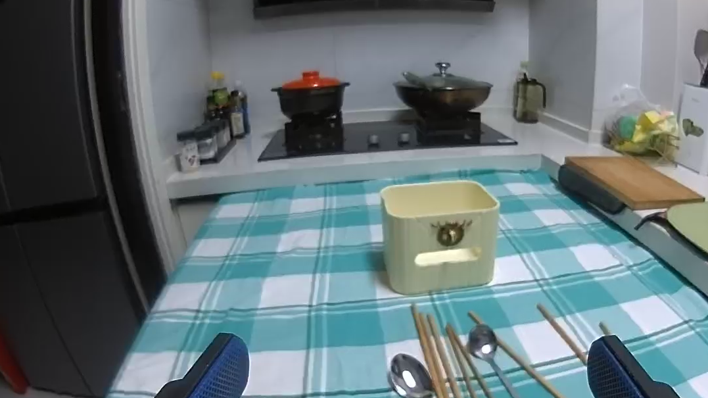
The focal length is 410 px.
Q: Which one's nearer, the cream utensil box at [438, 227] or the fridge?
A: That's the cream utensil box.
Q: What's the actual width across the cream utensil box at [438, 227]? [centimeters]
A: I'd estimate 16.0 centimetres.
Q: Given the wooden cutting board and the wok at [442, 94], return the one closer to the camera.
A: The wooden cutting board.
